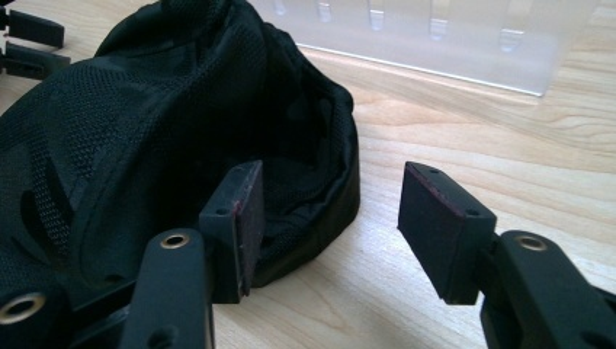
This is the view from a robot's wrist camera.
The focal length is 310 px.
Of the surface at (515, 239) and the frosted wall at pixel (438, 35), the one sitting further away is the frosted wall at pixel (438, 35).
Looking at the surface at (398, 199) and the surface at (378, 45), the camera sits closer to the surface at (398, 199).
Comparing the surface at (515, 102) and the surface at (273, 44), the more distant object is the surface at (515, 102).
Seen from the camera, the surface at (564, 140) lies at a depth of 0.165 m.
